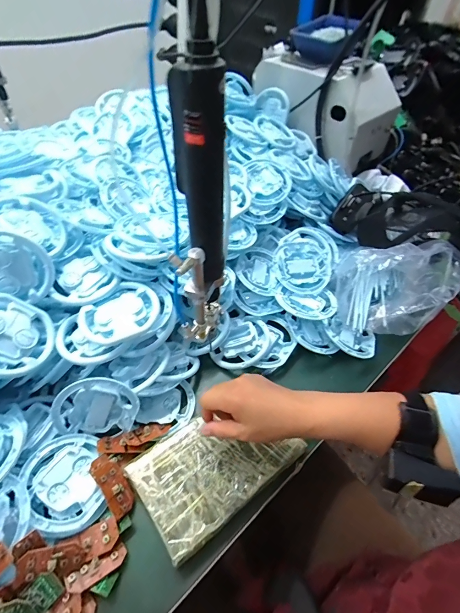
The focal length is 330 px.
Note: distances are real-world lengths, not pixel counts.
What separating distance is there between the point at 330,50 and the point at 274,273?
465mm

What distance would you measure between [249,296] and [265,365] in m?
0.133

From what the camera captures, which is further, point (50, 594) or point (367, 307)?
point (367, 307)

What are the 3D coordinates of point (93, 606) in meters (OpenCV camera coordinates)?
(-0.138, 0.304, 0.329)

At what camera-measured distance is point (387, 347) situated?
55.0cm

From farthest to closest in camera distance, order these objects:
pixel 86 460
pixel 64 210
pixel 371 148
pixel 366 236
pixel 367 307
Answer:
pixel 371 148, pixel 366 236, pixel 367 307, pixel 64 210, pixel 86 460

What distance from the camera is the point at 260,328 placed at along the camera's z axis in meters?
0.556

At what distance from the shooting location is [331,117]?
72.7 centimetres

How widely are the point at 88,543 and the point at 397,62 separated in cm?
128.7

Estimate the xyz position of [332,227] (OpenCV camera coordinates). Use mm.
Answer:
(205, -156, 647)

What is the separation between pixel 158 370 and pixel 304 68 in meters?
0.714

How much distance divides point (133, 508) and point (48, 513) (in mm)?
91

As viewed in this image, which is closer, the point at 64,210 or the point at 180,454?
the point at 180,454

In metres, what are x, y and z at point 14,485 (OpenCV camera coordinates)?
(-0.239, 0.199, 0.361)

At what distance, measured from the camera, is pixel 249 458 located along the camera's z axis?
41.5 centimetres

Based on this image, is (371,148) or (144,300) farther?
(371,148)

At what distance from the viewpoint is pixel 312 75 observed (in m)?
0.700

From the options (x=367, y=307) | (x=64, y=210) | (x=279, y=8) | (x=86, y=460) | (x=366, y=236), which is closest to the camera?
(x=86, y=460)

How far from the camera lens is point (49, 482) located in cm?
37.6

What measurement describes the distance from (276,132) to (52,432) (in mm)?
719

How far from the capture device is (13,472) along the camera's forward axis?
37.9 centimetres

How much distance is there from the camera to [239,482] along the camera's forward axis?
39.7 cm

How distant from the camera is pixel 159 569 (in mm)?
364
